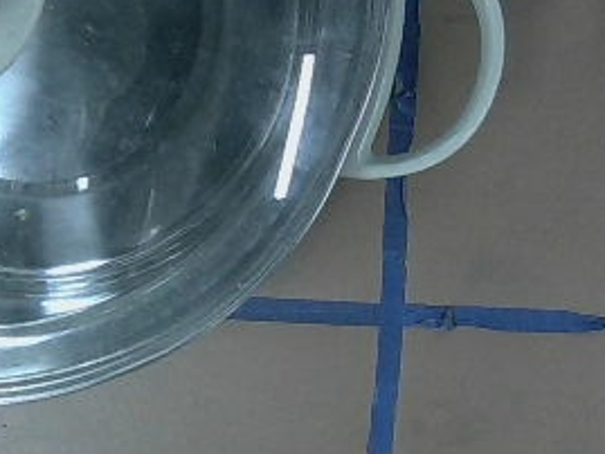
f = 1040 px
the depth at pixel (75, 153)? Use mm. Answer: 380mm
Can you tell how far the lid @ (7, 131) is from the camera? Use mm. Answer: 380mm
